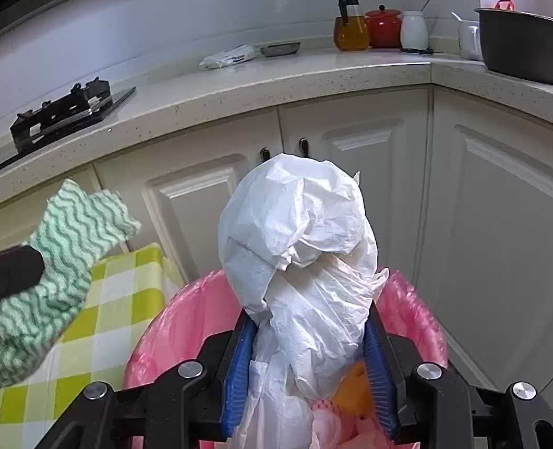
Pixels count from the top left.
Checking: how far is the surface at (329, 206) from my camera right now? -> In this image, the depth of the surface at (329, 206) is roughly 3.8 inches.
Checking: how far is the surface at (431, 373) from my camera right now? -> In this image, the depth of the surface at (431, 373) is roughly 2.8 inches.
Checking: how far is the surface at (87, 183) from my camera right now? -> In this image, the depth of the surface at (87, 183) is roughly 17.0 inches.
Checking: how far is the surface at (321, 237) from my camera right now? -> In this image, the depth of the surface at (321, 237) is roughly 3.7 inches.
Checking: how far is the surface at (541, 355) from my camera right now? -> In this image, the depth of the surface at (541, 355) is roughly 15.3 inches.
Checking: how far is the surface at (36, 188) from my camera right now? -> In this image, the depth of the surface at (36, 188) is roughly 15.7 inches.
